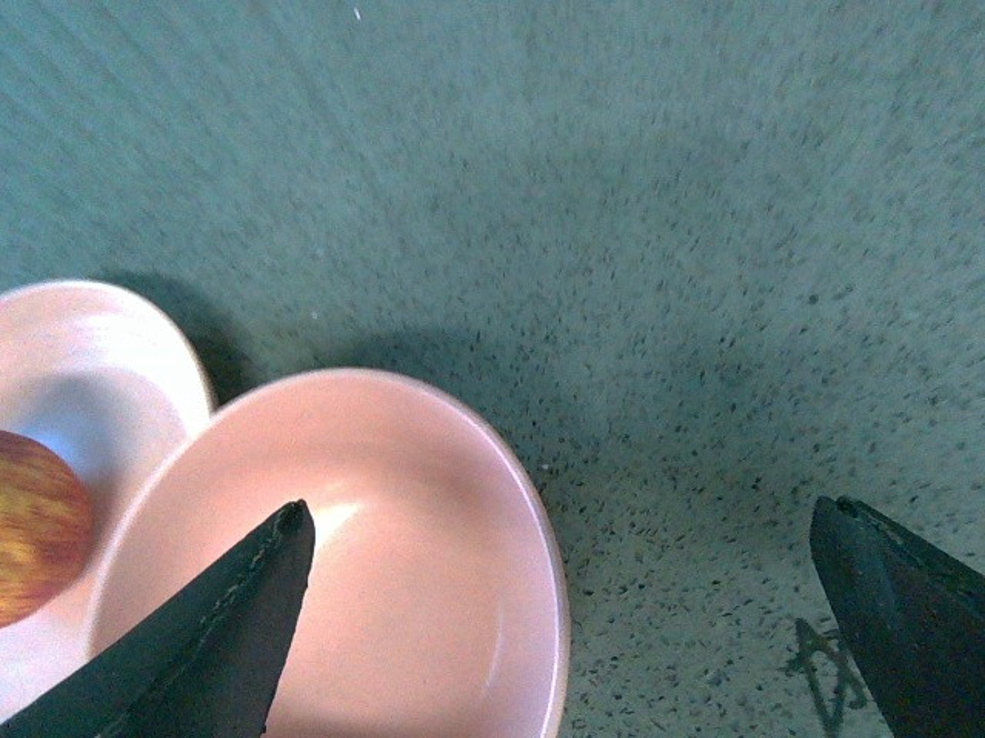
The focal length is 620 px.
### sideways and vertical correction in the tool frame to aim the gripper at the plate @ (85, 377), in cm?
Go 19.2 centimetres left and 6.7 centimetres down.

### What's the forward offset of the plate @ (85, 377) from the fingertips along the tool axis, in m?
Approx. 0.159 metres.

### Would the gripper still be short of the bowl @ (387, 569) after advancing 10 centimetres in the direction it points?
no

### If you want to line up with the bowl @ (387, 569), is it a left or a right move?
That's left.

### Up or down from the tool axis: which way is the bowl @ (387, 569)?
It's down in the gripper's frame.

